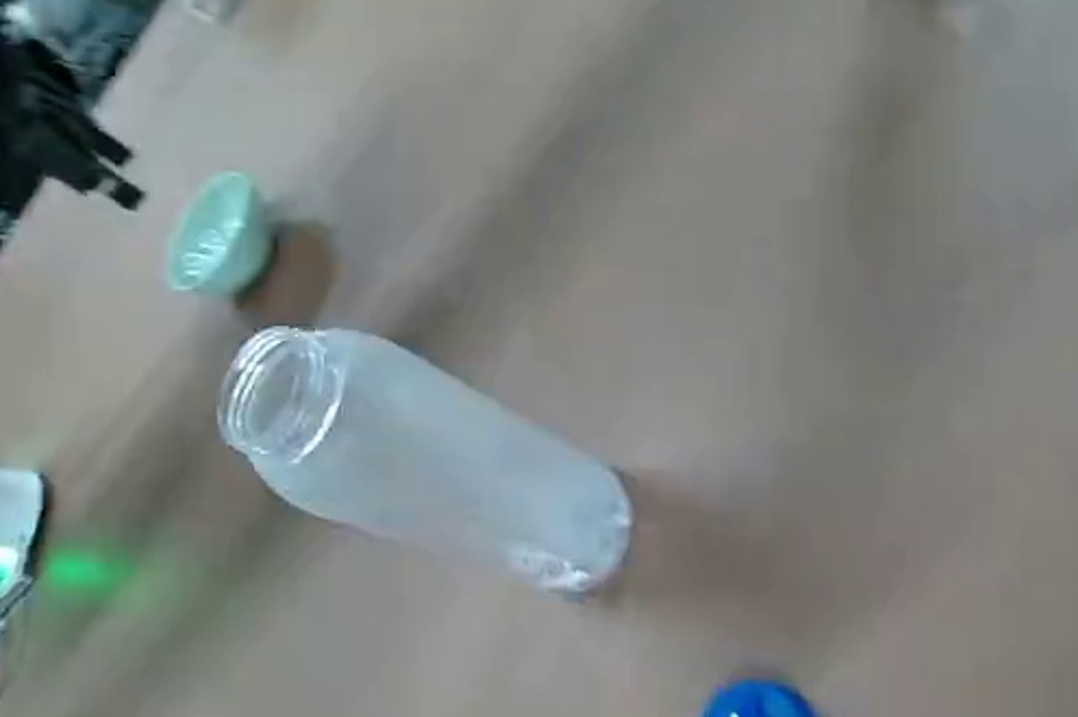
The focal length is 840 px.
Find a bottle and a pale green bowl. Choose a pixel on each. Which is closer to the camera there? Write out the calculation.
Bottle: pixel (368, 437), depth ≈ 36.1 cm
Pale green bowl: pixel (222, 242), depth ≈ 87.5 cm
Depths: 36.1 < 87.5
Answer: bottle
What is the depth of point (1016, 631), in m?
0.39
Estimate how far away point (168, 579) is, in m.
0.79
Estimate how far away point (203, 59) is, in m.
1.13
